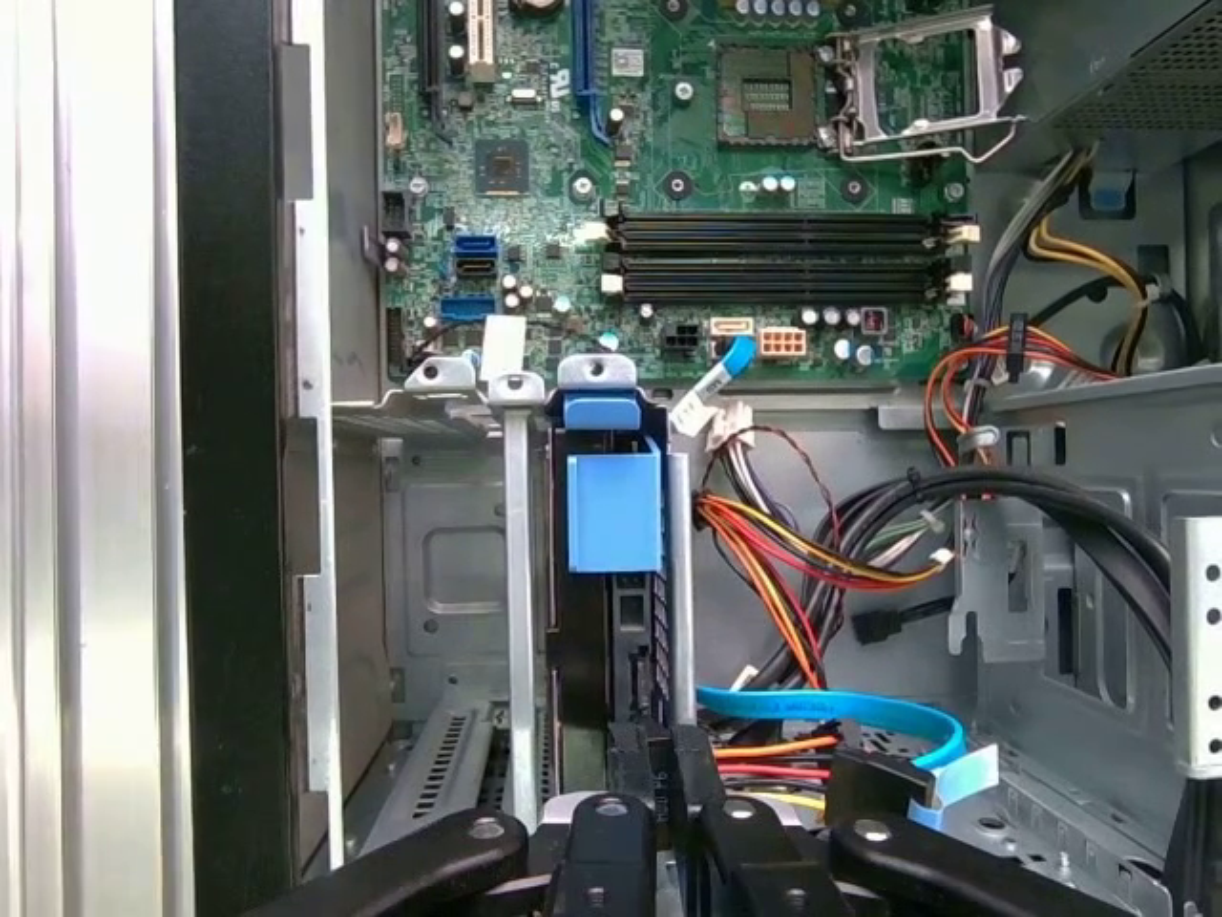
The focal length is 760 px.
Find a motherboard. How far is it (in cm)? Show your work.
Location: (617, 172)
Edges: (382, 191), (969, 191)
Span in pixels = 969 − 382 = 587 px
Physical span ≈ 24.1 cm
Depth = focal length × physical span / span in pixels = 760 × 24.1 / 587 = 31.2 cm
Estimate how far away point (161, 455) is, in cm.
31.3
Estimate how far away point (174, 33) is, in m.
0.144
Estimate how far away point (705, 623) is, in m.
0.324
